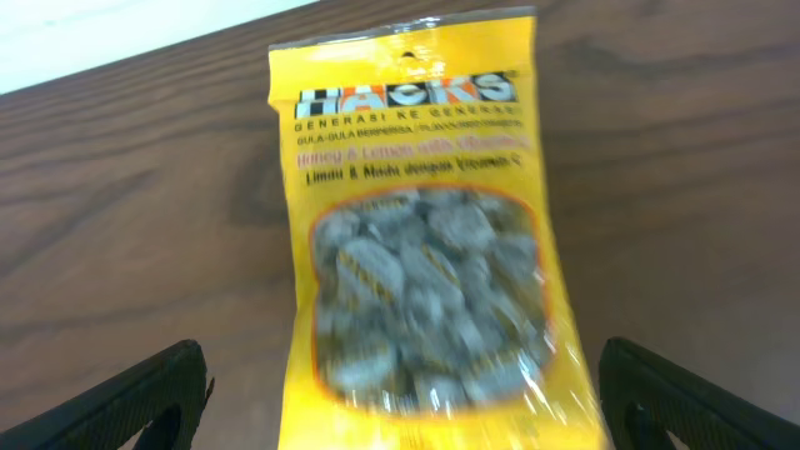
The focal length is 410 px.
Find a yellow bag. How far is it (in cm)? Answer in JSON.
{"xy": [419, 238], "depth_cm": 14.3}
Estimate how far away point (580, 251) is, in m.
0.168
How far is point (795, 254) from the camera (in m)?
0.165
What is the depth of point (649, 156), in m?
0.178
